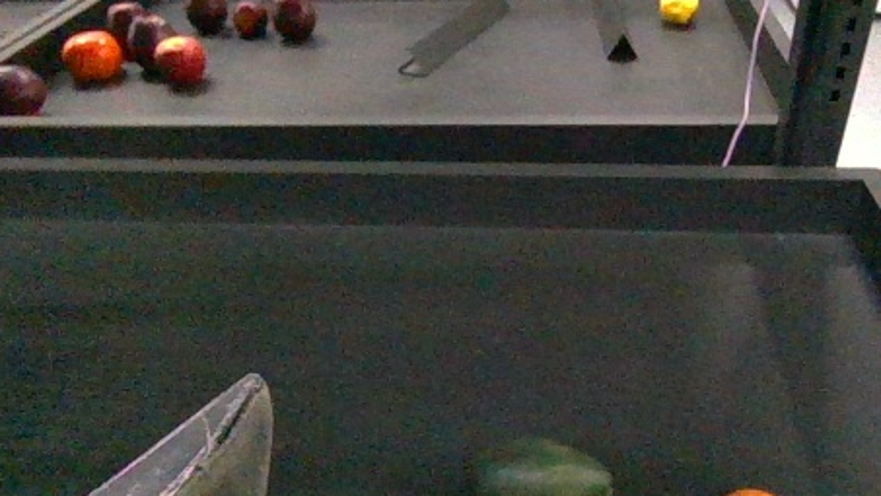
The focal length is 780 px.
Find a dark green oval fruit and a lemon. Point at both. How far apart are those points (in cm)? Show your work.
Dark green oval fruit: at (535, 479), depth ≈ 52.5 cm
Lemon: at (677, 2), depth ≈ 138.2 cm
Gap across the image ≈ 63.9 cm
Depth gap = 138.2 - 52.5 = 85.7 cm
Distance = √(gap across the image² + depth gap²) = √(63.9² + 85.7²) = 106.9 cm
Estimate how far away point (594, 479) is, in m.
0.53
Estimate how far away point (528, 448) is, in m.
0.54
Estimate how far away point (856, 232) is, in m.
0.82
